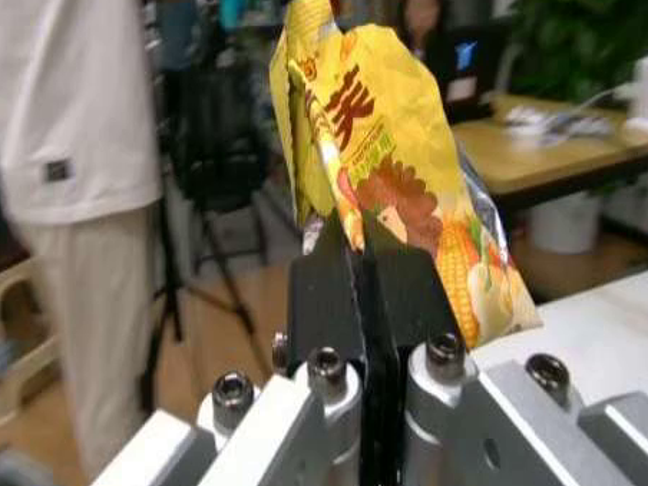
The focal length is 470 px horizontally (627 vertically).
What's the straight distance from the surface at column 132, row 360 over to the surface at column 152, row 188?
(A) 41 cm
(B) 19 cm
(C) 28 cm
C
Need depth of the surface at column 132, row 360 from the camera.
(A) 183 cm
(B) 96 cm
B
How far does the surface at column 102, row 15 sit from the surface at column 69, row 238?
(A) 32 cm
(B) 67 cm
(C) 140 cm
A
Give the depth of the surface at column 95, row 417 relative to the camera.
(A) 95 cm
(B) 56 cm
A
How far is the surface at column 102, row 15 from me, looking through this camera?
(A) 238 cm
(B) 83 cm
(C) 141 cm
B
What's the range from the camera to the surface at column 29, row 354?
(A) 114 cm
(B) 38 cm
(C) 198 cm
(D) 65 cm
C
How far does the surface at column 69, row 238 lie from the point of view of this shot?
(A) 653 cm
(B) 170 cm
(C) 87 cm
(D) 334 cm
C
